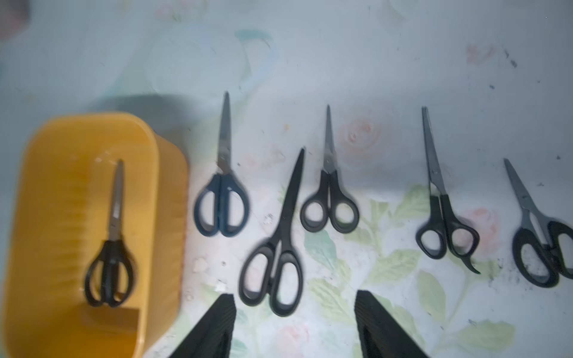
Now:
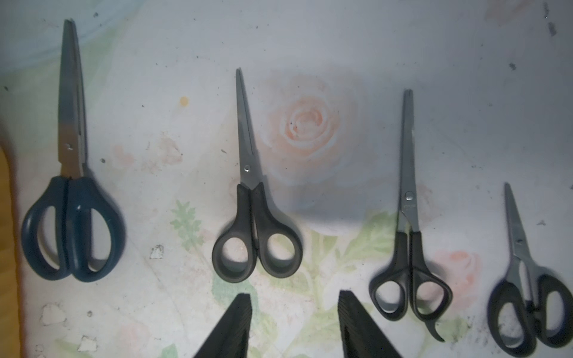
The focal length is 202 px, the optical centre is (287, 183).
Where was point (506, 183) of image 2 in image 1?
[505, 159]
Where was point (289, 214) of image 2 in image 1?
[352, 190]
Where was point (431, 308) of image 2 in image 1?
[466, 250]
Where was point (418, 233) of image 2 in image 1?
[446, 195]
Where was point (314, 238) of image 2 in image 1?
[372, 204]
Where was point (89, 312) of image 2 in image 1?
[223, 263]
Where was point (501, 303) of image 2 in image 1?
[521, 244]
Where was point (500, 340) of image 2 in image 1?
[529, 276]
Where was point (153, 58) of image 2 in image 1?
[269, 106]
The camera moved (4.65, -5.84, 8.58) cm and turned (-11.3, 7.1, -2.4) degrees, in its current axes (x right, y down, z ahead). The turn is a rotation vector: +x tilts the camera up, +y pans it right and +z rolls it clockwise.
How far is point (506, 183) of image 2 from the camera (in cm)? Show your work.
Match in image 1: (505, 159)
Lens distortion: small
Without the rotation = (505, 159) rotated by (11.3, -7.1, 2.4) degrees = (465, 130)
Shift in y = 130 - 183 = -53 px
Pixels from centre = 130 - 183 = -53 px
Depth = (focal length × move down - pixels from centre × move ahead) / shift = (202 × (-5.84) - (-53) × 8.58) / (-53) = (-1179.68 - (-454.74)) / (-53) = -724.94 / (-53) = 13.7 cm
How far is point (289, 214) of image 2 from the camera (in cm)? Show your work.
Match in image 1: (352, 190)
Lens distortion: small
Without the rotation = (352, 190) rotated by (11.3, -7.1, 2.4) degrees = (326, 152)
Shift in y = 152 - 214 = -62 px
Pixels from centre = 152 - 183 = -31 px
Depth = (focal length × move down - pixels from centre × move ahead) / shift = (202 × (-5.84) - (-31) × 8.58) / (-62) = (-1179.68 - (-265.98)) / (-62) = -913.7 / (-62) = 14.7 cm
